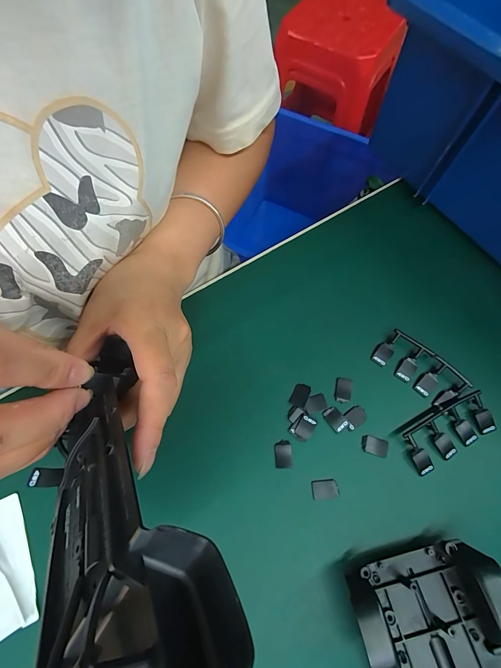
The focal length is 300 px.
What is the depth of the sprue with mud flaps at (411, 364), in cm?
21.6
